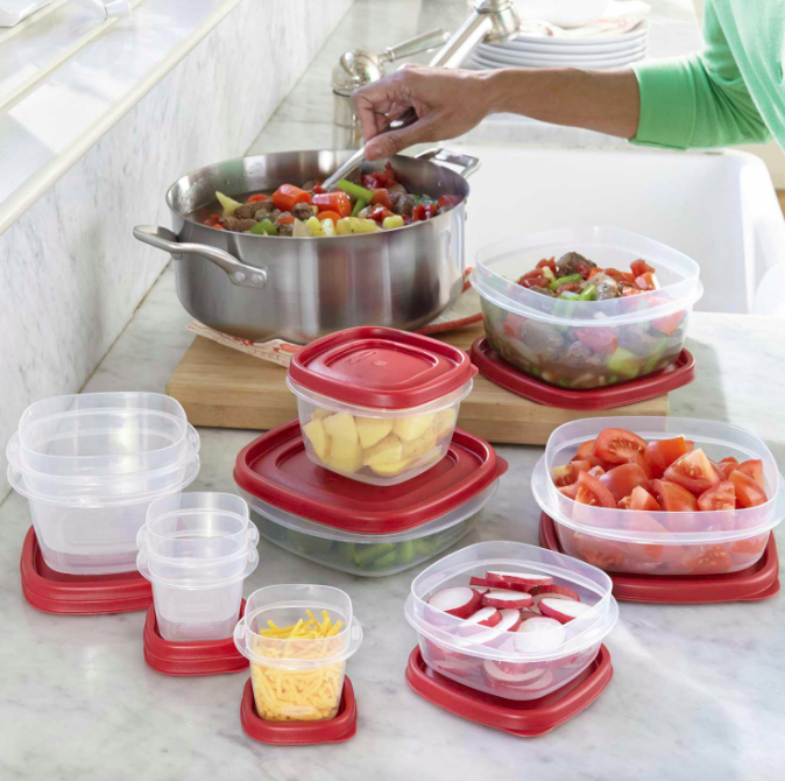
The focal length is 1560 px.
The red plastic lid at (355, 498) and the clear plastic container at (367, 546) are 0.04 metres apart.
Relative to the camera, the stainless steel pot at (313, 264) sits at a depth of 1.40 metres.
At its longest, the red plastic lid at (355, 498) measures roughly 0.21 metres.
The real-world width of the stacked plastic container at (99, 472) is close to 0.12 metres.
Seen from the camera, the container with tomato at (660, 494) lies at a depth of 1.20 metres.
